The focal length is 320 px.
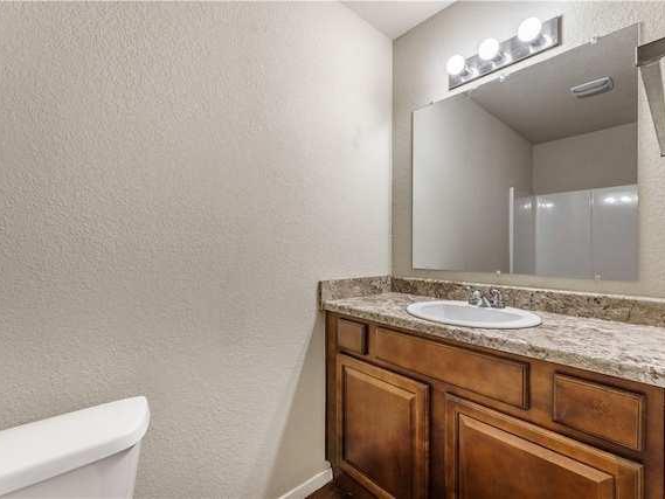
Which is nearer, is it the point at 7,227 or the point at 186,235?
the point at 7,227

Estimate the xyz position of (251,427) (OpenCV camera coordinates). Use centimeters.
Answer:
(-32, 71, 128)

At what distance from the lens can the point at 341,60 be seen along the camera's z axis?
1.62 metres

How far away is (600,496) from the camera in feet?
2.56

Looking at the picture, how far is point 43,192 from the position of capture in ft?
2.84

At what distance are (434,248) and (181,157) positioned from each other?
4.11ft

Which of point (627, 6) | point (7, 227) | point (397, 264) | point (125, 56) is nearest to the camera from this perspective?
point (7, 227)

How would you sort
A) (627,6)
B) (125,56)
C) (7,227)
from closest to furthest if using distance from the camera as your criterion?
(7,227)
(125,56)
(627,6)

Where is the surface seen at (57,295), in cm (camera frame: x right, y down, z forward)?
(-77, 13, 89)

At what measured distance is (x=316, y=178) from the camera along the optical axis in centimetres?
150

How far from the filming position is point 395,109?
1873 mm

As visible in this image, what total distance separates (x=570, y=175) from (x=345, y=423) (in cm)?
140

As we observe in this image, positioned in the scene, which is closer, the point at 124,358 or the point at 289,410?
the point at 124,358

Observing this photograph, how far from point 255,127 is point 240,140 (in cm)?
9

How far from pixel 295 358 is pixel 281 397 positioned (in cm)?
17

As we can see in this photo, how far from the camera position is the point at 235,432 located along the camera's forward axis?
1235mm

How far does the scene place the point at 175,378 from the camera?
1100mm

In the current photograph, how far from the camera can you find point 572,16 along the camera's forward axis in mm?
1287

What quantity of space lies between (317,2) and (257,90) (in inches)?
23.2

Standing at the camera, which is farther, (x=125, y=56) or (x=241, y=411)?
(x=241, y=411)

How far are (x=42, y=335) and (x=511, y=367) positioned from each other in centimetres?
130

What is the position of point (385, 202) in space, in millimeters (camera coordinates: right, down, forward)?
(293, -263, 1843)

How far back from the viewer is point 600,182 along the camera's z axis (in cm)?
124
